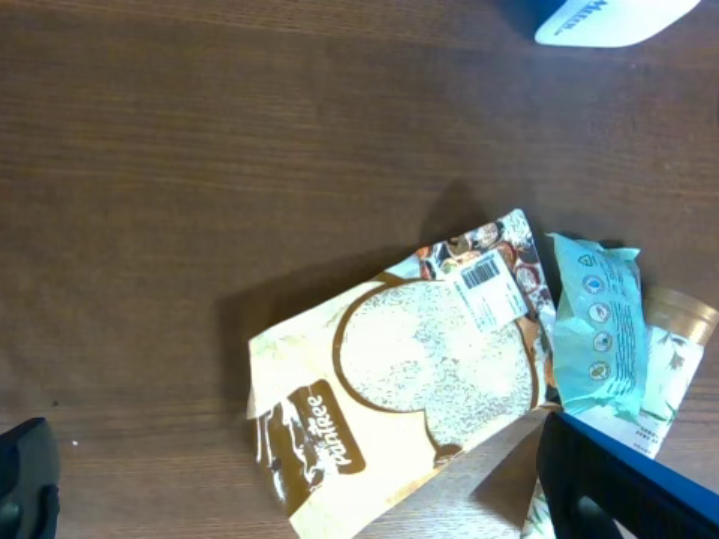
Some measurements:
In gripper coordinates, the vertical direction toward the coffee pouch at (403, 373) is down.
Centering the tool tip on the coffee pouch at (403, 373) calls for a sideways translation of 6.9 cm to the right.
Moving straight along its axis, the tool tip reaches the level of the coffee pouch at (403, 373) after 19.1 cm.
